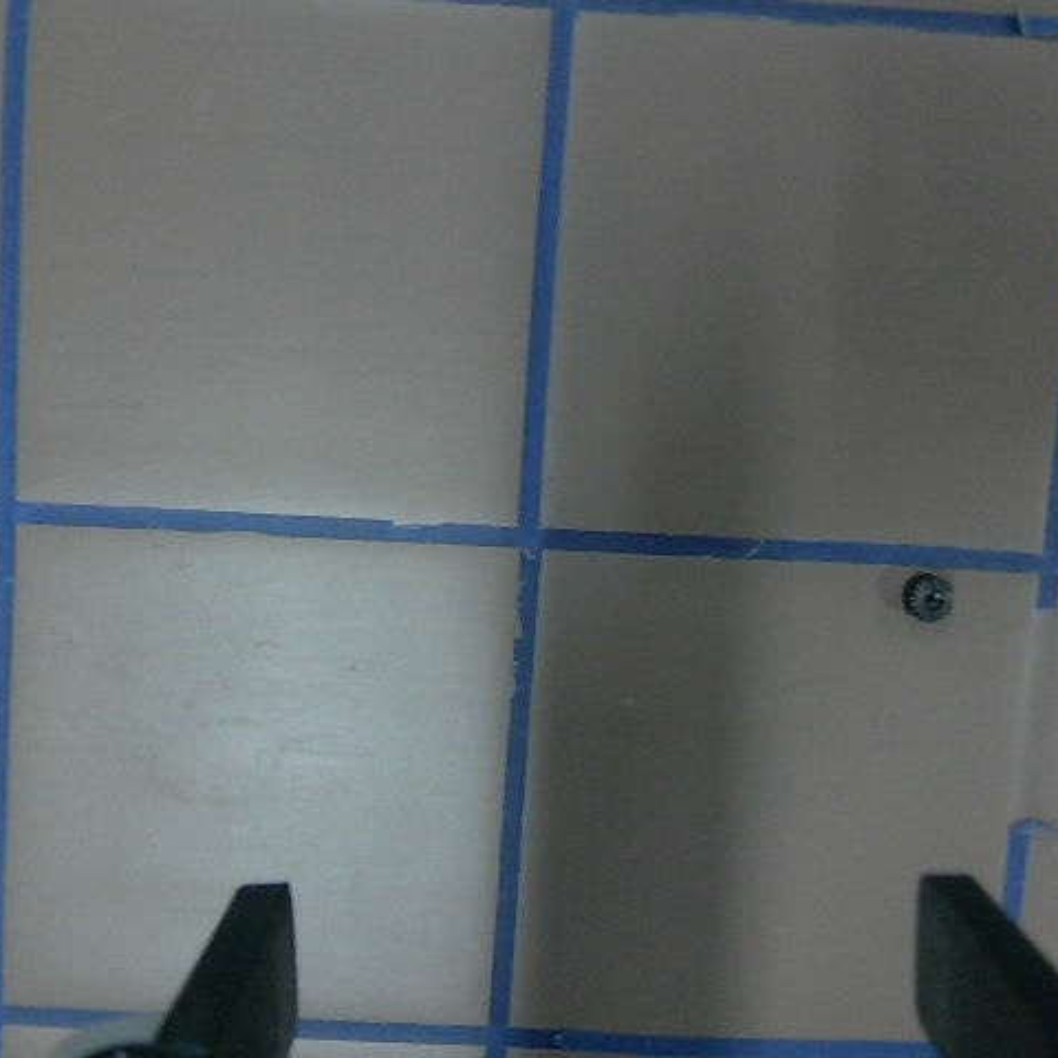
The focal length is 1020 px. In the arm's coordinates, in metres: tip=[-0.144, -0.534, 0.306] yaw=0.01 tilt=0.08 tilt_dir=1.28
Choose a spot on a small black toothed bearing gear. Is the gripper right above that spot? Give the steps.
Small black toothed bearing gear: pixel (926, 596)
Spot straight below the gripper: (537, 630)
Error right in the image ≈ 0.179 m
Error up in the image ≈ 0.013 m
Image right, in the arm's axes = (cos(yaw), sin(yaw)) = (cos(0.01), sin(0.01)) = (1.000, 0.010)
Image up, in the arm's axes = (-sin(yaw), cos(yaw)) = (-0.010, 1.000)
Move = error right × image right + error up × image up = 0.179 × (1.000, 0.010) + 0.013 × (-0.010, 1.000) = (0.179, 0.015) m
Target = tip + move = (-0.144, -0.534) + (0.179, 0.015) = (0.035, -0.519) m
Distance to move = √(0.179² + 0.015²) = 0.180 m
Lined up (within 0.02 m)? 0.180 ≥ 0.02, so no
